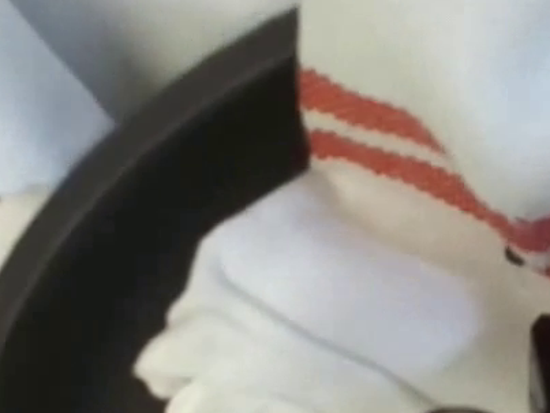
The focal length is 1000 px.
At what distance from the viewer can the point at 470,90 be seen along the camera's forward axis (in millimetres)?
140

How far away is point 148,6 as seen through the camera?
22.7cm

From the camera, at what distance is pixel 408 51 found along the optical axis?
14.7 centimetres

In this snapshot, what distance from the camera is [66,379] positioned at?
22.0cm

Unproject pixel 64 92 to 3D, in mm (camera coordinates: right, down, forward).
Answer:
(-38, -21, 199)

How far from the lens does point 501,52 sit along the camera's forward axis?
13.8cm

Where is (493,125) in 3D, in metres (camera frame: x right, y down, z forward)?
(0.031, -0.012, 0.139)

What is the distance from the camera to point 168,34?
0.229m

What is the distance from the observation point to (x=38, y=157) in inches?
7.46

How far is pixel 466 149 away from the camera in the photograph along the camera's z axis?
0.471 feet

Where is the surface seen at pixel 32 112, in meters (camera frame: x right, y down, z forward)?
(-0.042, -0.016, 0.191)

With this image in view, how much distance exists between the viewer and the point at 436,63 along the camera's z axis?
143 mm
